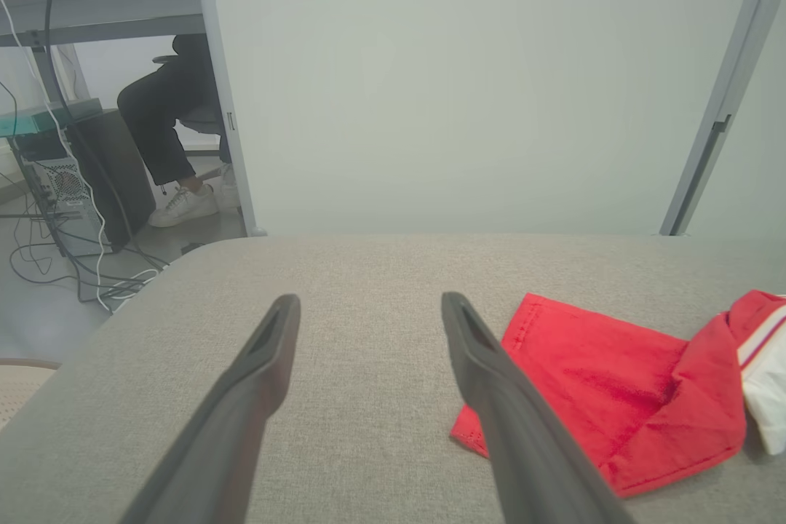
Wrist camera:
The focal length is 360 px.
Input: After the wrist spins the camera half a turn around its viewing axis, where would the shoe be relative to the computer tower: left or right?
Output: left
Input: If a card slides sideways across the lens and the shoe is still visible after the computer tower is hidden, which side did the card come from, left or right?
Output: left
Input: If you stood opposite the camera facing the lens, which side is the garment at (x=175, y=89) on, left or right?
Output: right
